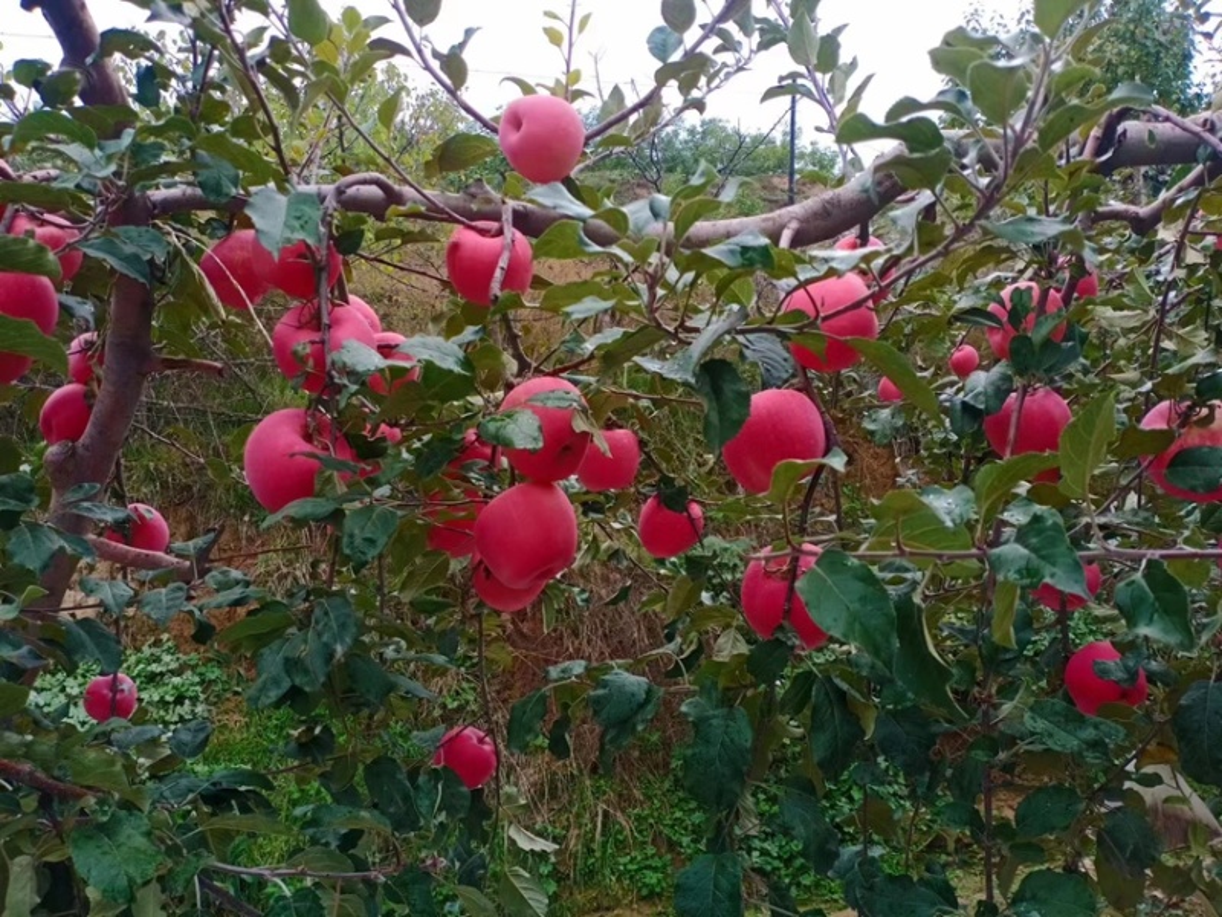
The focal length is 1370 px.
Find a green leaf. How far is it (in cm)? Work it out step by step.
Location: (850, 604)
Opposite edges: (816, 561), (894, 659)
Apparent span = sqrt((894 - 816)^2 + (659 - 561)^2) = 125 px
True span: about 8.5 cm
Depth = focal length * true span / apparent span = 1370 * 8.5 / 125 = 93.2 cm
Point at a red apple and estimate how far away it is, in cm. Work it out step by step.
Location: (289, 456)
Opposite edges: (254, 495), (326, 416)
Apparent span = sqrt((326 - 254)^2 + (495 - 416)^2) = 107 px
True span: about 9.0 cm
Depth = focal length * true span / apparent span = 1370 * 9.0 / 107 = 115.2 cm
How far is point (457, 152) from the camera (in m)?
1.356
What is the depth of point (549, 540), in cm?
113.5
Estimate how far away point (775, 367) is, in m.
1.036
